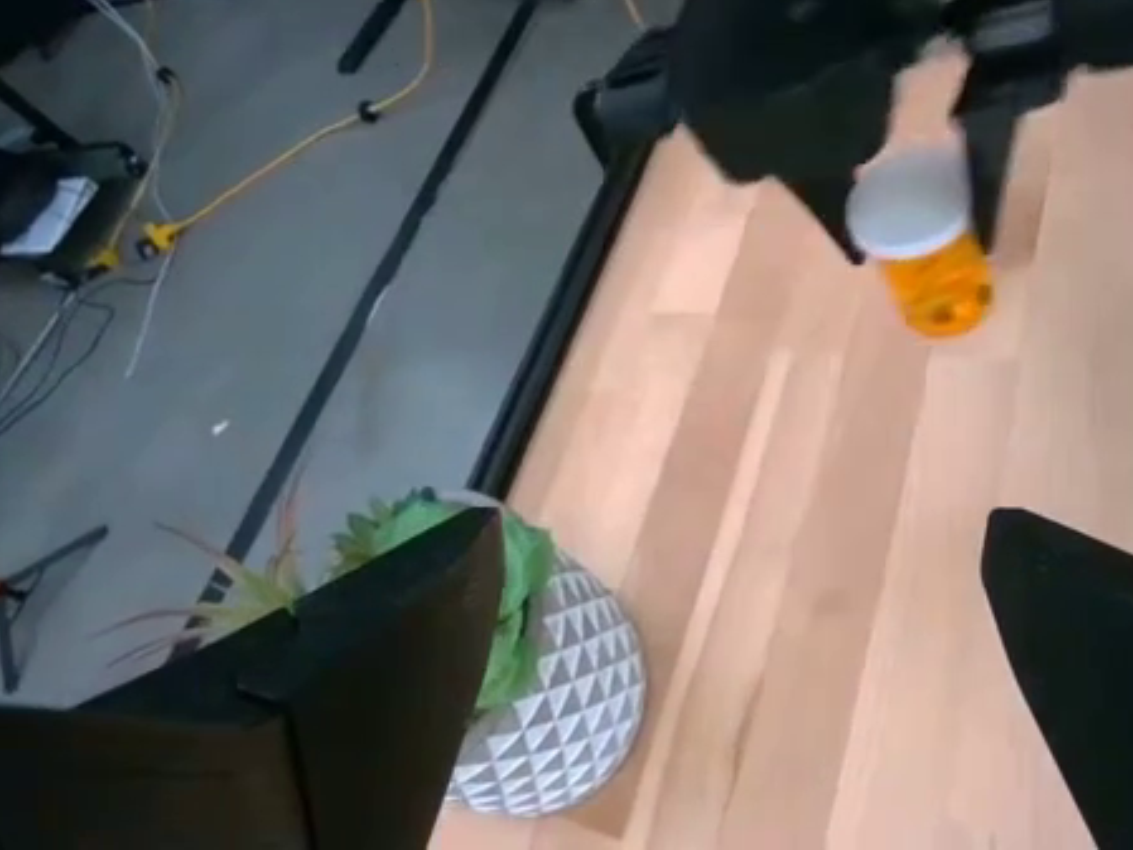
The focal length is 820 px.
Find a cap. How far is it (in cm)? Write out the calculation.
Location: (909, 195)
Edges: (846, 204), (967, 204)
Apparent size = 967 - 846 = 121 px
Physical size: about 4.2 cm
Depth = focal length * physical size / apparent size = 820 * 4.2 / 121 = 28.5 cm
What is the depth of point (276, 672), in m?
0.066
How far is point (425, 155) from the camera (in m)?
2.410
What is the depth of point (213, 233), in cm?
260.7
